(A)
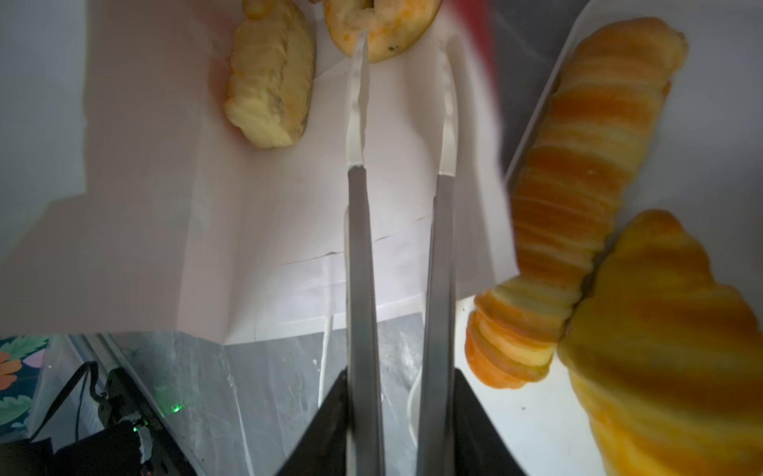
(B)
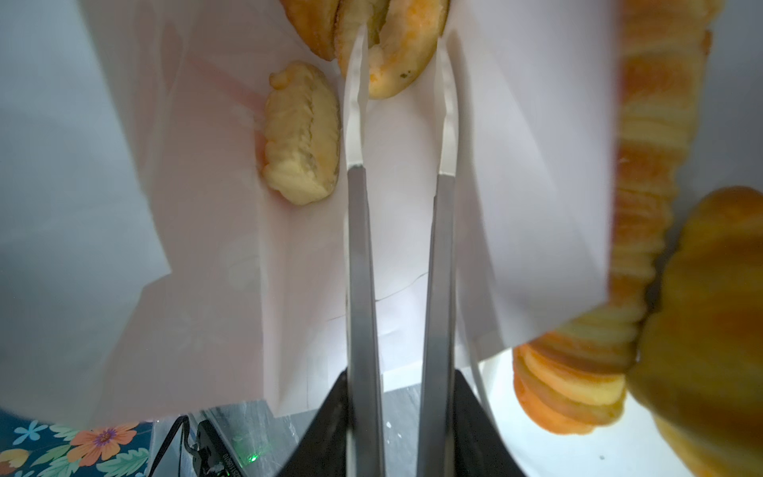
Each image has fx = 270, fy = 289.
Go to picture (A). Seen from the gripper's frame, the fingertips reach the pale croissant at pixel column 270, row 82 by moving 88mm to the left, 90mm up and 151mm forward.
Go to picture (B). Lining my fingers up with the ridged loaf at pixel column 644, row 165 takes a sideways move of 101mm to the right.
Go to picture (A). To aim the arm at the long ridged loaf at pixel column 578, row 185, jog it 93mm to the right and 45mm up.
